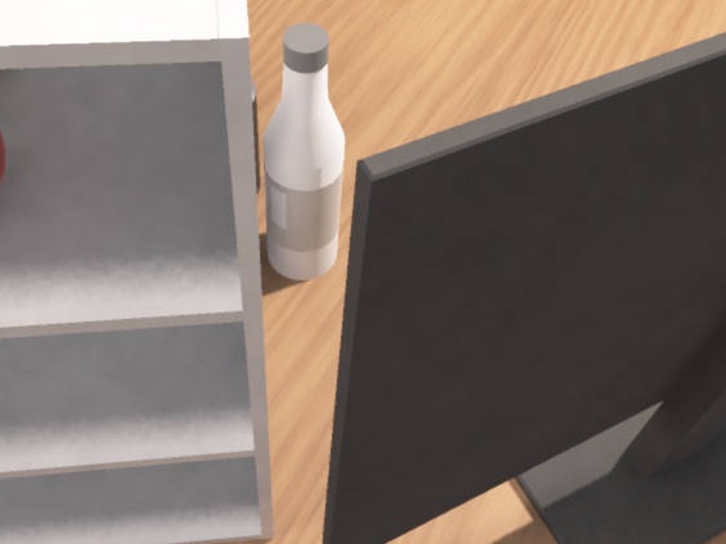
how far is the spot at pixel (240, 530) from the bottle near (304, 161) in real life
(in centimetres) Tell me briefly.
Somewhere around 26.0 cm.
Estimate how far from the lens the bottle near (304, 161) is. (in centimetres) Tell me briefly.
Roughly 60.3 cm from the viewpoint.
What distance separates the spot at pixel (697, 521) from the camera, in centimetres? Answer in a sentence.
I'd estimate 60.8 cm.
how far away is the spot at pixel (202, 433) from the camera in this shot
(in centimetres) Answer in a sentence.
I'd say 47.2 cm.
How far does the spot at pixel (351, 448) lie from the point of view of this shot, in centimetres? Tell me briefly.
Looks like 35.6 cm.
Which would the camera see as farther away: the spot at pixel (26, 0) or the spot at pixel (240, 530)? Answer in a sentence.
The spot at pixel (240, 530) sits farther back.
